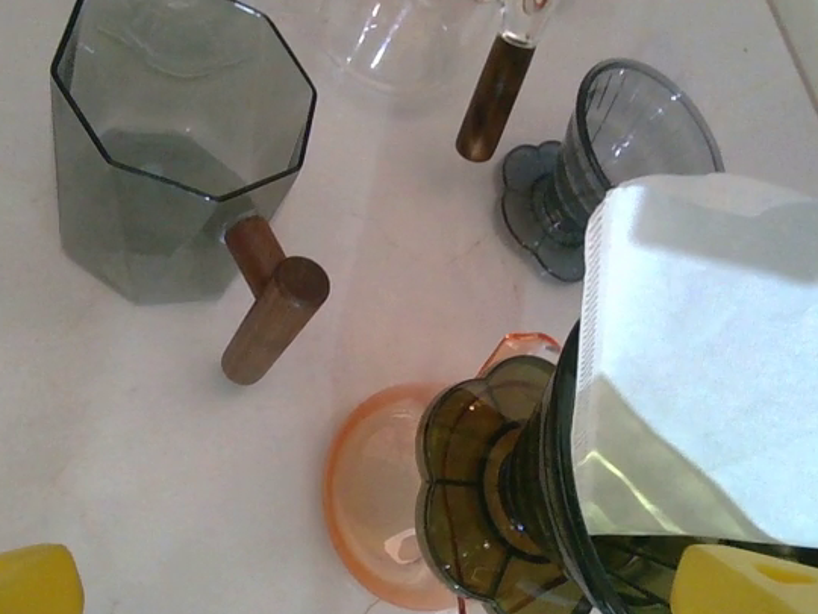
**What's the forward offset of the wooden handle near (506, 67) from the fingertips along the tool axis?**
24.8 cm

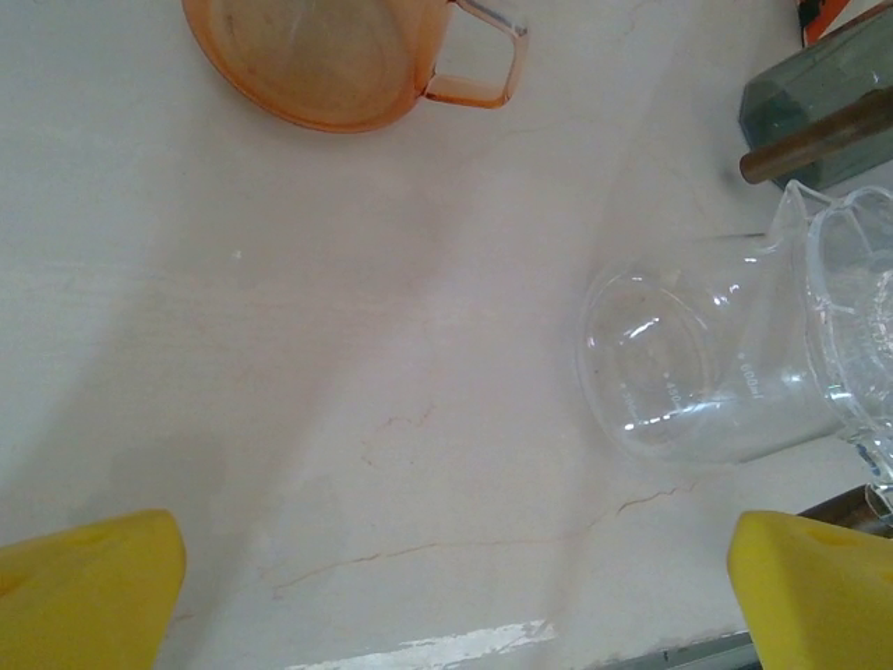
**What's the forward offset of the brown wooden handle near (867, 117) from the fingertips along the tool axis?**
21.8 cm

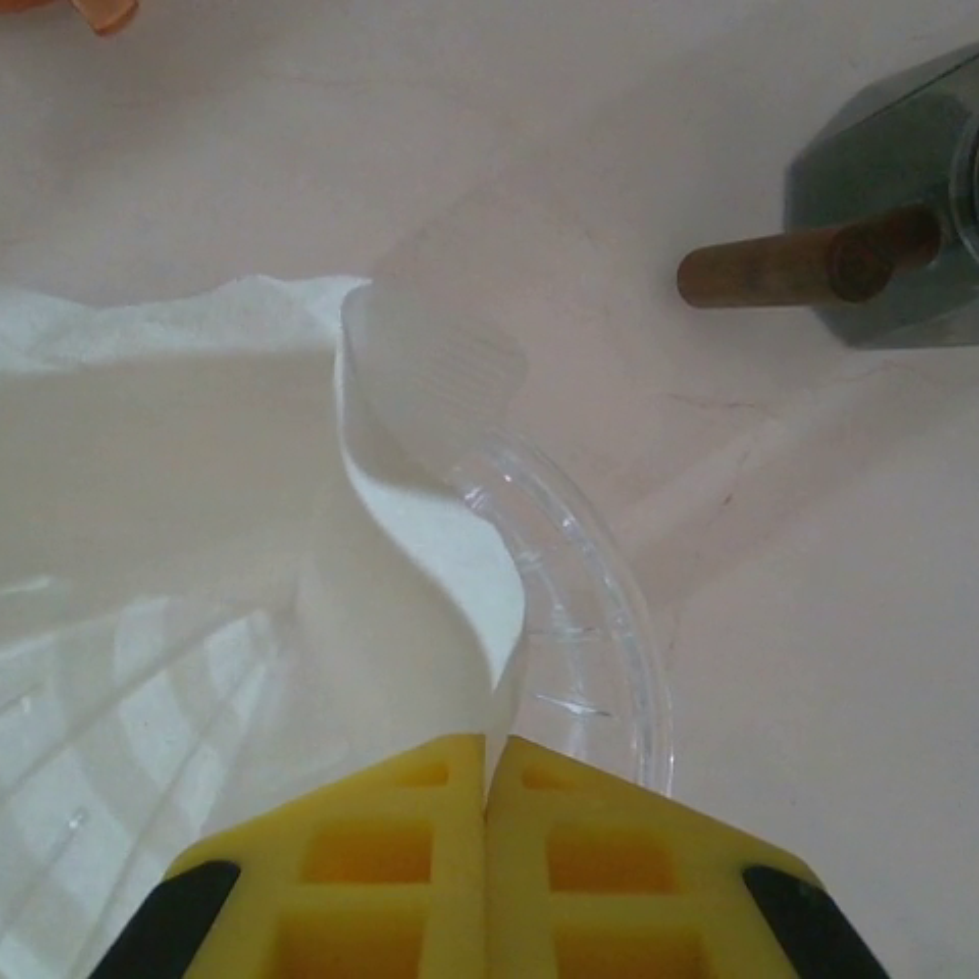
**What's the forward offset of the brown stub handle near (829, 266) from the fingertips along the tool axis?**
12.5 cm

